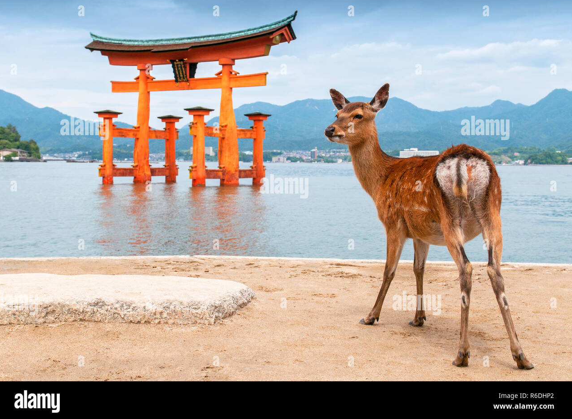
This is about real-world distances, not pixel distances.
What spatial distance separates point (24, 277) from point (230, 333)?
8.31ft

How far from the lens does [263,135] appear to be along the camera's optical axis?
33.9m

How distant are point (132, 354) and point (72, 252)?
10.1m

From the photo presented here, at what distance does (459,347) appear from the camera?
13.0 feet

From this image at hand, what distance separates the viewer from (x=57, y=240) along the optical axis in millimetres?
15298

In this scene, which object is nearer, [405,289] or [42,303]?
[42,303]

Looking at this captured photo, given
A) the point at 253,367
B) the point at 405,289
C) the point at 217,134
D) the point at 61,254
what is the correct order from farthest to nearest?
1. the point at 217,134
2. the point at 61,254
3. the point at 405,289
4. the point at 253,367

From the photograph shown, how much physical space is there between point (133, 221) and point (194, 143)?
44.3ft

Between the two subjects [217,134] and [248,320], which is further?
[217,134]

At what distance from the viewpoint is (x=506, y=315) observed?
3943 millimetres

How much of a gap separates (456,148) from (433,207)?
547mm

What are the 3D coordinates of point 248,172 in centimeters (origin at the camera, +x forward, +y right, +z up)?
(3436, -263, 258)

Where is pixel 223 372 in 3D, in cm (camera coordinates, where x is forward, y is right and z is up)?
(372, -48, -124)

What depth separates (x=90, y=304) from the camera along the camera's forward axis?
4.79 meters

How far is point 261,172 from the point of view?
35.7 metres

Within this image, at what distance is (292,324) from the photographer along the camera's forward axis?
506 centimetres

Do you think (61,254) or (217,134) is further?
(217,134)

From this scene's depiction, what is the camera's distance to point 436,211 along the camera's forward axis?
435cm

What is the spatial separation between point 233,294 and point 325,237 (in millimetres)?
11569

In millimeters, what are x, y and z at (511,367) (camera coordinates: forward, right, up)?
(3937, 1800, -1266)

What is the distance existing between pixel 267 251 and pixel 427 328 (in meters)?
8.17

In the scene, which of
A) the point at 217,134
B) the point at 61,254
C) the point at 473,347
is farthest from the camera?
the point at 217,134

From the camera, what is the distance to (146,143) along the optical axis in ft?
110
